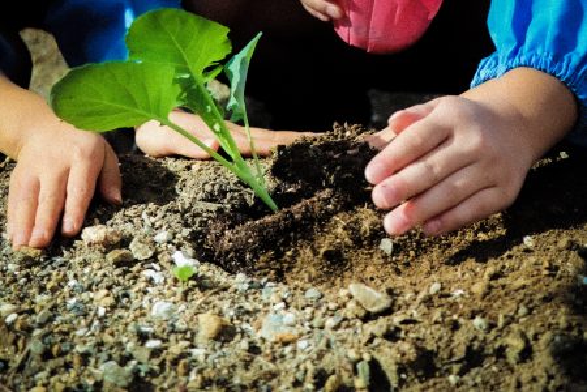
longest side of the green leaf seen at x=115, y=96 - 6.8 centimetres
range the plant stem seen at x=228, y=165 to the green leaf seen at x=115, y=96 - 8.0 centimetres
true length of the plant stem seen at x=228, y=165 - 8.4 centimetres
